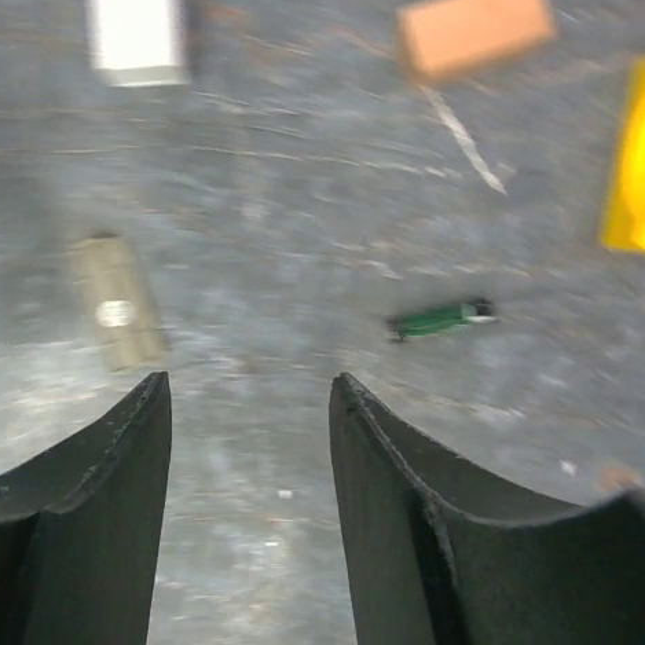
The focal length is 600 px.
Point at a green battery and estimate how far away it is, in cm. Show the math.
Pixel: (443, 318)
Edge pixels: (389, 329), (494, 307)
Apparent size = √((494 - 389)² + (329 - 307)²) = 107 px
Actual size ≈ 4.5 cm
Distance = focal length × actual size / apparent size = 600 × 4.5 / 107 = 25.2 cm
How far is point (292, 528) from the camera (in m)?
0.262
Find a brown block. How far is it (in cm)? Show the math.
Pixel: (103, 266)
Edge pixels: (94, 238), (142, 364)
Apparent size = √((142 - 94)² + (364 - 238)²) = 135 px
Actual size ≈ 5.7 cm
Distance = focal length × actual size / apparent size = 600 × 5.7 / 135 = 25.3 cm
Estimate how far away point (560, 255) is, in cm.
24.7
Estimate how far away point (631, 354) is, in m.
0.250
